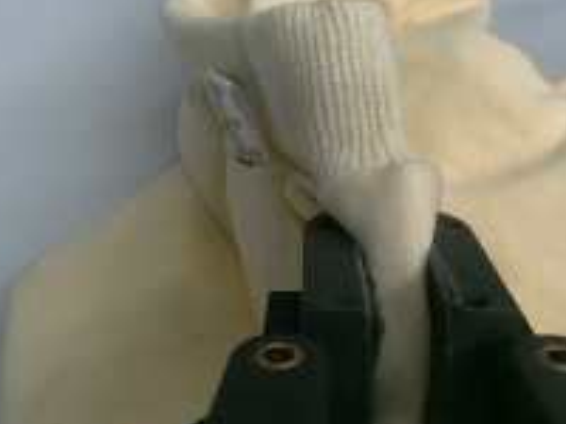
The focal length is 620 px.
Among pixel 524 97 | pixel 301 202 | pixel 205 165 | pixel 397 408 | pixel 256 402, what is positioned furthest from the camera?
pixel 205 165

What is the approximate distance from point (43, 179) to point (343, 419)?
0.450ft

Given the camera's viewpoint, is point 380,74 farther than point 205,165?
No

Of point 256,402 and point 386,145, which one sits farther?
point 386,145

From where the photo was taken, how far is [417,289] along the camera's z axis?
9.0cm

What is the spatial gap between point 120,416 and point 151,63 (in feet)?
0.429

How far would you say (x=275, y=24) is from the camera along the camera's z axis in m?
0.096

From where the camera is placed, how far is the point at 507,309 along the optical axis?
0.076 meters

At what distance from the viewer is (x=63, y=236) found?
177 mm

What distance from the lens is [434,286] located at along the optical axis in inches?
3.36

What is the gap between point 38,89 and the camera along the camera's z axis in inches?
8.05

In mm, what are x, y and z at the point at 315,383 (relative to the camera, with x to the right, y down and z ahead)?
(4, 18, 66)

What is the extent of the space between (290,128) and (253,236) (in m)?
0.035

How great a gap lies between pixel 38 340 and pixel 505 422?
0.403 ft

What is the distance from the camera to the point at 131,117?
8.27 inches

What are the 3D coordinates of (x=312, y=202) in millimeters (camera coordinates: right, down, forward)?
(6, -2, 112)

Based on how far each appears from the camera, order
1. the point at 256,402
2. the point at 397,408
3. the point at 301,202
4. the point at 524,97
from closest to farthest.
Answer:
the point at 256,402
the point at 397,408
the point at 301,202
the point at 524,97

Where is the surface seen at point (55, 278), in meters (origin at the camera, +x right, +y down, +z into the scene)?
(-0.060, 0.018, 0.166)

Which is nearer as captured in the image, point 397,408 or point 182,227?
point 397,408

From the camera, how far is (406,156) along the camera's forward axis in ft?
0.326

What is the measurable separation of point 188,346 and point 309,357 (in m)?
0.103

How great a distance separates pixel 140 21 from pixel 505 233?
0.539 feet

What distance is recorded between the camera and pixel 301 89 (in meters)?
0.097
